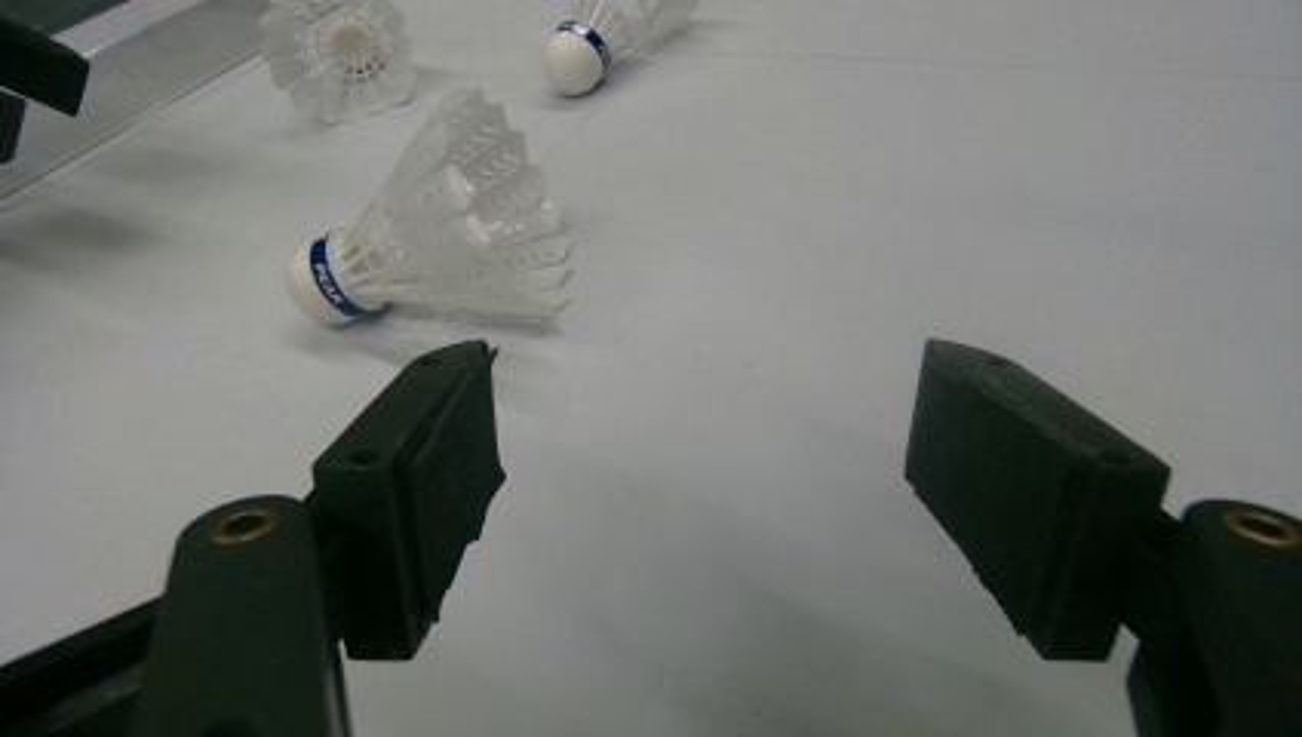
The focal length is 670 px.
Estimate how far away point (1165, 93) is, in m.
0.228
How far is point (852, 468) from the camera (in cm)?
14.5
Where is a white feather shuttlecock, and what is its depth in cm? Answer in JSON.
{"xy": [452, 247], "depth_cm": 16.3}
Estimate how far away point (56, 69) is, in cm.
24.3
